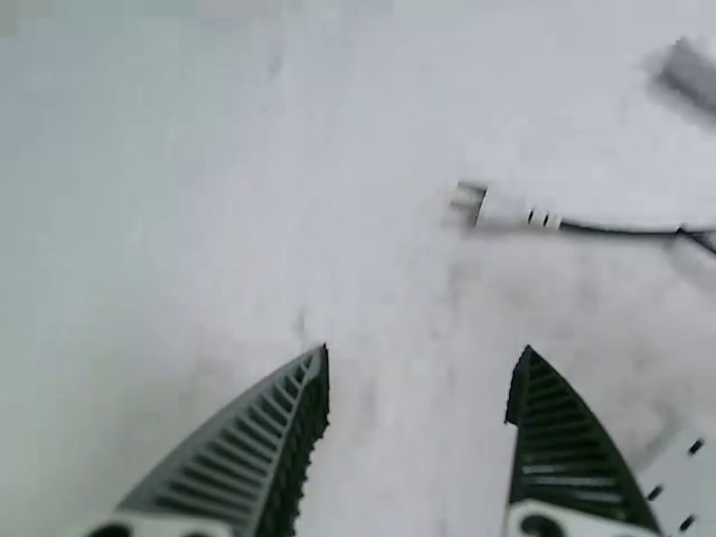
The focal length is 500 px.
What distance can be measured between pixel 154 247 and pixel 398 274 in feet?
0.445

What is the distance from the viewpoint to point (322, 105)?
311 mm

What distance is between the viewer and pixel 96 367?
24.6cm

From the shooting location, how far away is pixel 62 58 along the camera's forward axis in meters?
0.379

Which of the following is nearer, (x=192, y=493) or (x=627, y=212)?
(x=192, y=493)

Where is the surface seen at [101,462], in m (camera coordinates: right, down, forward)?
(-0.113, 0.084, 0.222)

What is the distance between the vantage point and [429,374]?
220mm

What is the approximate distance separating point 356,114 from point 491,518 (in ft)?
0.733

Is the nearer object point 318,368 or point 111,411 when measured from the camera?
point 318,368

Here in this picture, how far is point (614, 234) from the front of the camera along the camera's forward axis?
0.781ft

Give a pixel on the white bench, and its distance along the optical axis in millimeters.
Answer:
[169, 167], 306 millimeters

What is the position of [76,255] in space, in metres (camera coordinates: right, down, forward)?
(-0.158, -0.008, 0.283)

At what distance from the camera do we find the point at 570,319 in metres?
0.222

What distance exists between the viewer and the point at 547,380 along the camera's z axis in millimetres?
108

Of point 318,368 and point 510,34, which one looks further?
point 510,34

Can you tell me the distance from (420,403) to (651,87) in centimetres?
21.5

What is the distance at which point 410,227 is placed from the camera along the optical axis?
258mm

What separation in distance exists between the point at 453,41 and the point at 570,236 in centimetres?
15.5
